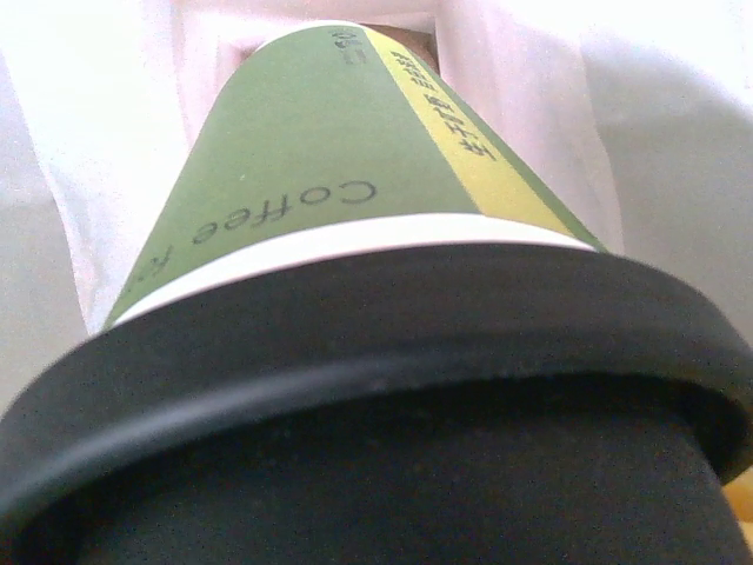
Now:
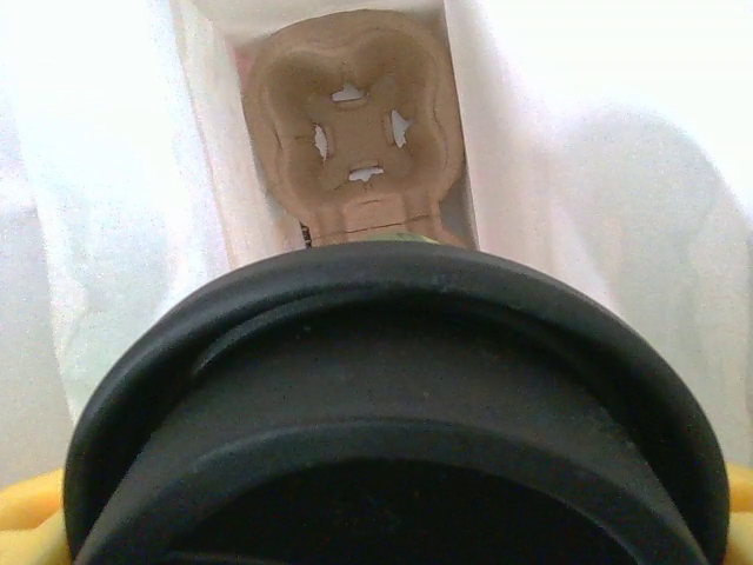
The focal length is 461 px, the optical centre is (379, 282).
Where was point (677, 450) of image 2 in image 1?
on the gripper
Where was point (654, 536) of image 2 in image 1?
on the gripper
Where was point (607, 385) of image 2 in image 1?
on the gripper
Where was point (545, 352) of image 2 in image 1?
on the gripper
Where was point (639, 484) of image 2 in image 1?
on the gripper
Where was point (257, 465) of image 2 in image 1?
on the gripper
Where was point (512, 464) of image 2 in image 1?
on the gripper
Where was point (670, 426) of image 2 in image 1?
on the gripper
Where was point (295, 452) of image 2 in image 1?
on the gripper
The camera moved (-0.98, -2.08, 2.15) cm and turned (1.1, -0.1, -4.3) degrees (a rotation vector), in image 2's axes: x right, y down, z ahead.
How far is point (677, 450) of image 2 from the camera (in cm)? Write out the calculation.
In image 1: it moves with the camera, so can't triangulate
Depth by eye ≈ 6.2 cm
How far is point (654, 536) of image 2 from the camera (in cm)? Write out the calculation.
In image 1: it moves with the camera, so can't triangulate
Depth by eye ≈ 4.6 cm
